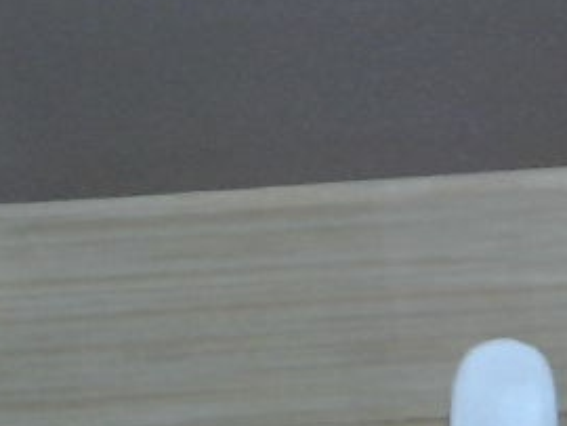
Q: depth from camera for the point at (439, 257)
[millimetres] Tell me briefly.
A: The point at (439, 257) lies at roughly 157 millimetres from the camera.
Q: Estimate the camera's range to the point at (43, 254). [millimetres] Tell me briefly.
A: From the viewpoint of this photo, the point at (43, 254) is 169 millimetres away.
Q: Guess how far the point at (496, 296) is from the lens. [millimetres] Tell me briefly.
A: The camera is separated from the point at (496, 296) by 156 millimetres.
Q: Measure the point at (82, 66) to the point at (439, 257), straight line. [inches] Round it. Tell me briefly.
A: distance from the point at (82, 66) to the point at (439, 257) is roughly 3 inches
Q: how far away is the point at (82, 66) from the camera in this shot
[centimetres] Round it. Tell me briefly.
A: The point at (82, 66) has a depth from the camera of 19 centimetres.
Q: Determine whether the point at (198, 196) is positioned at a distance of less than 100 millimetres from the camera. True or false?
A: false
